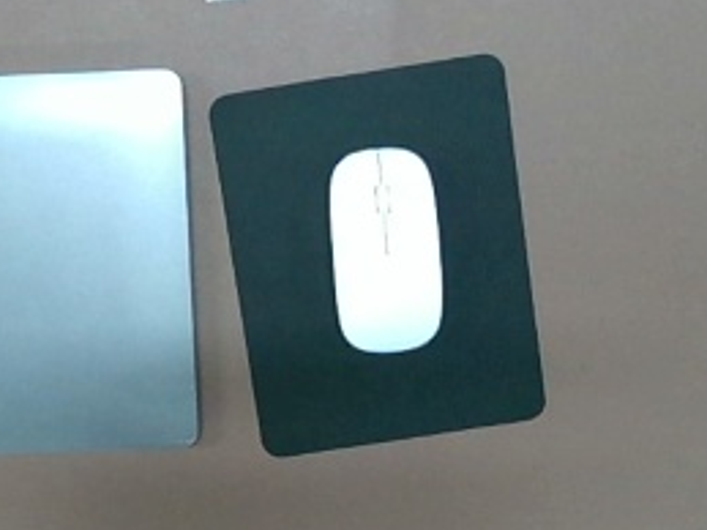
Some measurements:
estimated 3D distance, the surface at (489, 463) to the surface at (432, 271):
11.7 centimeters
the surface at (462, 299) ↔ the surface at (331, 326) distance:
7.5 centimeters
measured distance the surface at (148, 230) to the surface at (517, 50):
22.4 centimeters
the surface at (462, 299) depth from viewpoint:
60.5 centimeters
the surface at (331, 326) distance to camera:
60.0 centimeters
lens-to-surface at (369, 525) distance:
61.9 centimeters
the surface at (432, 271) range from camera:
60.1 centimeters
